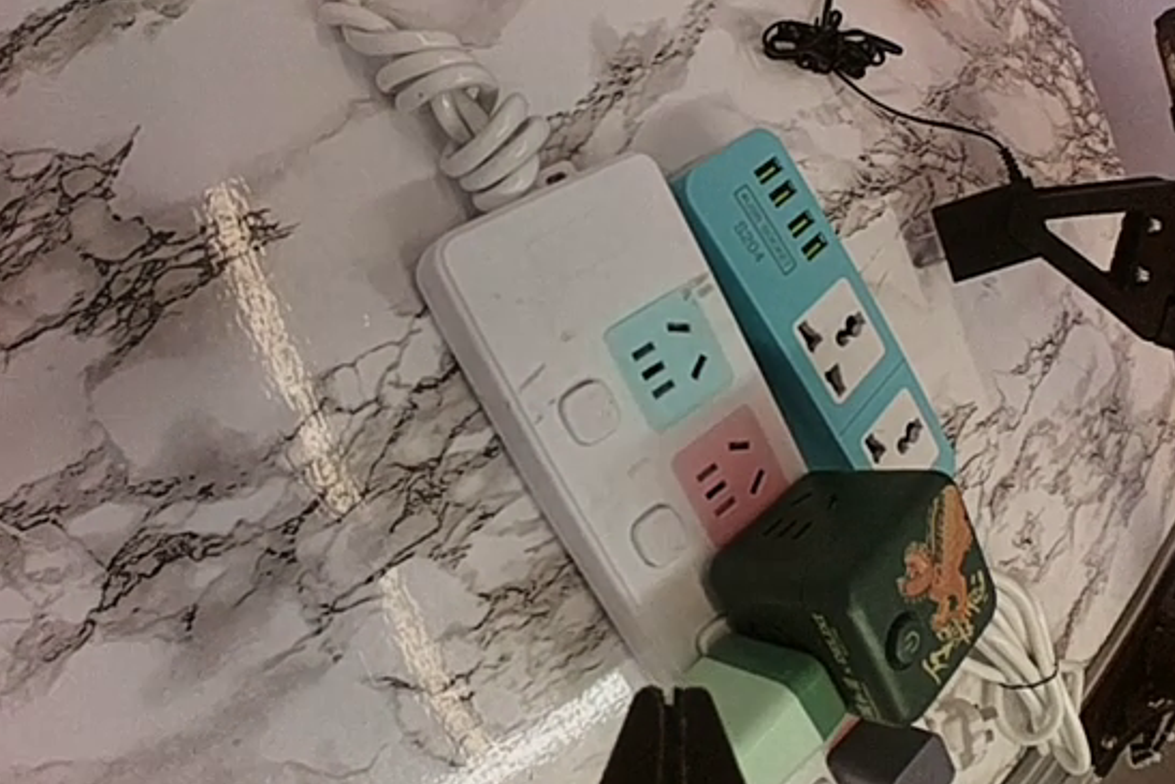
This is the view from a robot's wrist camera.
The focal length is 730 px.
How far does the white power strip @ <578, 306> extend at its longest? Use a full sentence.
Judging from the image, the white power strip @ <578, 306> is about 11.8 centimeters long.
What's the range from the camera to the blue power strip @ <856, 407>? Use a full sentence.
In camera coordinates, the blue power strip @ <856, 407> has a depth of 25.0 centimeters.
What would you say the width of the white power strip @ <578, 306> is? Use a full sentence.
The white power strip @ <578, 306> is approximately 8.0 centimeters in width.
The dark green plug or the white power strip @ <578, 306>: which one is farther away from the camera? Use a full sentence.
Between the dark green plug and the white power strip @ <578, 306>, the more distant from the lens is the white power strip.
